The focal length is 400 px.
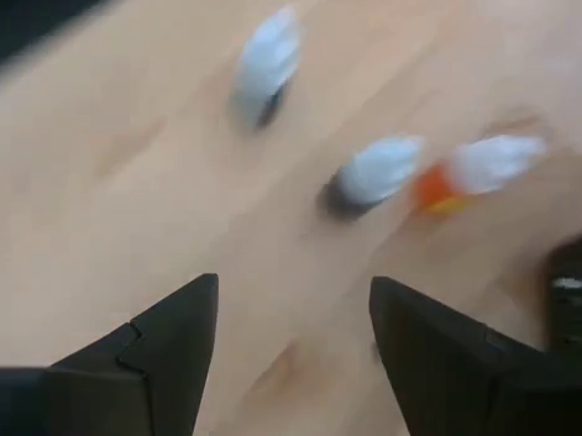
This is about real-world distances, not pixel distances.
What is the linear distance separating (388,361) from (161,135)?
11.6 cm

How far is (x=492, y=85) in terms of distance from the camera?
7.62 inches

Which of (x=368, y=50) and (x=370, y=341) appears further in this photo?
(x=368, y=50)

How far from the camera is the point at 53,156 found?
0.474ft

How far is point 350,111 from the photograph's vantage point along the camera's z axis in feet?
0.573

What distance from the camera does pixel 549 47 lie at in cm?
20.6

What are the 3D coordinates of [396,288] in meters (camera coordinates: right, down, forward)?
(0.025, 0.017, 0.096)

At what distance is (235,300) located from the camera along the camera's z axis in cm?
14.6

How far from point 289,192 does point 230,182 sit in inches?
0.94

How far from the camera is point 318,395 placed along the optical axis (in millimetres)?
144

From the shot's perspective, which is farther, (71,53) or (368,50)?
(368,50)

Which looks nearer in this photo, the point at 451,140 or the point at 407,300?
the point at 407,300

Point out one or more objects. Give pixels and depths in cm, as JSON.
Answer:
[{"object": "loose bottles", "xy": [372, 176], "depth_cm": 12.3}]

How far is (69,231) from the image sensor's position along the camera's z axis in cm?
13.9

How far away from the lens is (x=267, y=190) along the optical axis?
15.9 cm

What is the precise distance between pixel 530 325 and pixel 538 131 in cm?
8.9

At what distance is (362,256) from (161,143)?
0.091 metres

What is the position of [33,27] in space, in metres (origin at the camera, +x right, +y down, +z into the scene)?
(-0.103, -0.076, 0.153)
